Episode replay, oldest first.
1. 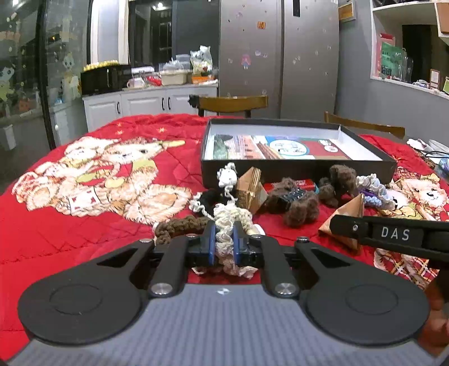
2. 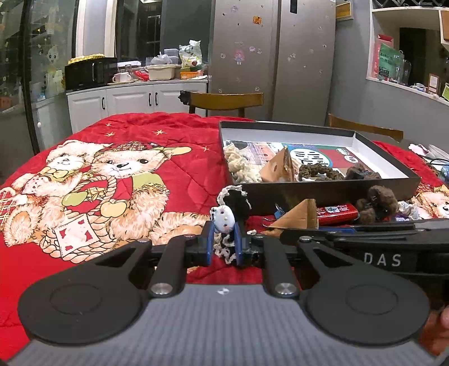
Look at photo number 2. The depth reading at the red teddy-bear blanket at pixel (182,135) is 42.0cm.
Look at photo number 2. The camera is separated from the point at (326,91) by 139.7cm.
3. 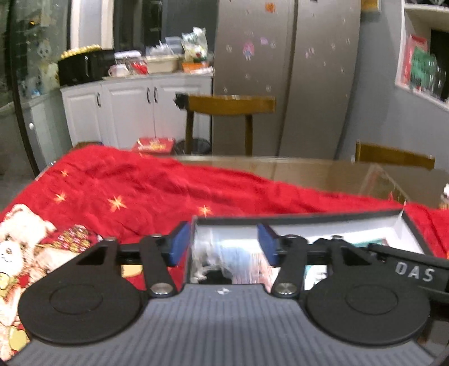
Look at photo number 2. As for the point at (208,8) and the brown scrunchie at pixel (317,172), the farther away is the point at (208,8).
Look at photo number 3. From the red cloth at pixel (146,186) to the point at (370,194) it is 43.0cm.
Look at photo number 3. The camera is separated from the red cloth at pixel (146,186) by 31.5cm.
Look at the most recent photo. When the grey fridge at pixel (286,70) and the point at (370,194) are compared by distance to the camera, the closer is the point at (370,194).
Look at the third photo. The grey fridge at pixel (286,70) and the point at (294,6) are 41.5cm apart.
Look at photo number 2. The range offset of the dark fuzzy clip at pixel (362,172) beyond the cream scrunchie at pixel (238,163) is 3.9cm.
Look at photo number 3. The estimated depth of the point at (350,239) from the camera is 23.5cm.
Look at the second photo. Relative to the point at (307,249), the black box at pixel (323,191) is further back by 12.7cm.
